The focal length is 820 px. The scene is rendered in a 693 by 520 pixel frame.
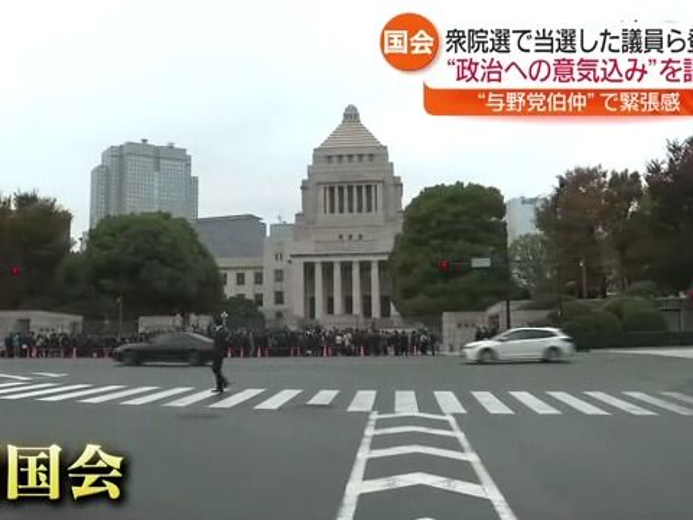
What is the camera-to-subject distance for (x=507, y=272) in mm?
61378

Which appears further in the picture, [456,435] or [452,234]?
[452,234]

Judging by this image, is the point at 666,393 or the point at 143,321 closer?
the point at 666,393

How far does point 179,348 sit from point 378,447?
21.6 meters

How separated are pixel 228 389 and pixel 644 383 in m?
10.7

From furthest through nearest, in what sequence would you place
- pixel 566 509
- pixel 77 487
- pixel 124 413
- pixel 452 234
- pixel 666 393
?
1. pixel 452 234
2. pixel 666 393
3. pixel 124 413
4. pixel 566 509
5. pixel 77 487

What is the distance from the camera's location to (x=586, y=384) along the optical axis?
827 inches

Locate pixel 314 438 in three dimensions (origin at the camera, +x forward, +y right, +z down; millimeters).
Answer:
(11211, -447, 2443)

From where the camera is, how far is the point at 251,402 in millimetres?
16470

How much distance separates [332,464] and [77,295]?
6279 cm

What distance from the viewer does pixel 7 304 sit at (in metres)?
64.6

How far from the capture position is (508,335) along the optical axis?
31.7m

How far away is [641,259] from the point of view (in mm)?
55069

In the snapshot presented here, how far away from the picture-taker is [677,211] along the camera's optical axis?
54009mm

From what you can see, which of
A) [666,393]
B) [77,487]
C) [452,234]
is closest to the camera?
[77,487]

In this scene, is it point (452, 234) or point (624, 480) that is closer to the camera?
point (624, 480)

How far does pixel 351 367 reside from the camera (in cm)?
2953

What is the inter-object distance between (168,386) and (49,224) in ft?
161

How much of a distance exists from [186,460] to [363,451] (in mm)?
2137

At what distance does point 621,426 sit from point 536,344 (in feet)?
62.4

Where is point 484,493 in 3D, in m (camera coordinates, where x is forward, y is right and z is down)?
(7.52, 1.25, 2.12)

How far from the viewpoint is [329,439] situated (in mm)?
11058

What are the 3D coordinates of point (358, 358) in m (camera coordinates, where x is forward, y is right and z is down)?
(37.45, 0.55, 4.51)
